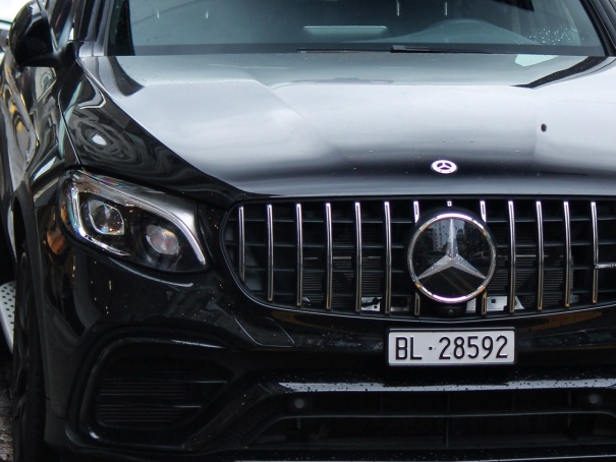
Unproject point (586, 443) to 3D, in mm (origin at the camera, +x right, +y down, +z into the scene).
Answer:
(651, 496, 4607)

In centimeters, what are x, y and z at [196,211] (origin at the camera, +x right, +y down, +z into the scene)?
(-25, -5, 451)

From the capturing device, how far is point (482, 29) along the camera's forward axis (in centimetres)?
591

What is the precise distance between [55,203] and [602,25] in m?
1.97

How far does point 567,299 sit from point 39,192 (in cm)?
135

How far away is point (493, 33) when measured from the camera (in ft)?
19.3

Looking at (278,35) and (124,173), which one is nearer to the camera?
(124,173)

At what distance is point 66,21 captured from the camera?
19.9 feet

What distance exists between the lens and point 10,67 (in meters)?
6.87

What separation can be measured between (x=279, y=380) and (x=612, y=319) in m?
0.78

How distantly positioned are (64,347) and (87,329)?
0.10m

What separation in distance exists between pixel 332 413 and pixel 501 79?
48.7 inches

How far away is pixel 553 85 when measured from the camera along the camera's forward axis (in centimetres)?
527

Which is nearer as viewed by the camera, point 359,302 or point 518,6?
point 359,302

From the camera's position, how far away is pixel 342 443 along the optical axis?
4567 millimetres

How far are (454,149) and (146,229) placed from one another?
0.75 m

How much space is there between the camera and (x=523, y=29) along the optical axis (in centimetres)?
592

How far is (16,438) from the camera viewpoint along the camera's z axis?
5.09m

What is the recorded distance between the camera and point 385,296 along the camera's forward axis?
447 cm

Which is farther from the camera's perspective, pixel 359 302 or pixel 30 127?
pixel 30 127

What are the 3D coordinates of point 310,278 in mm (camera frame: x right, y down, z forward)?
(5, 107, 4474)
